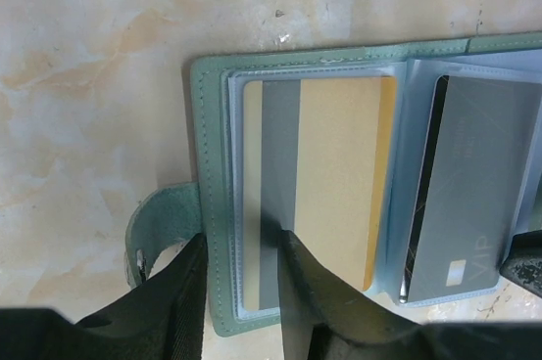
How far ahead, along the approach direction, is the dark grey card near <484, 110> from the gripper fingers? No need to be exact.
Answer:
It's 4 cm.
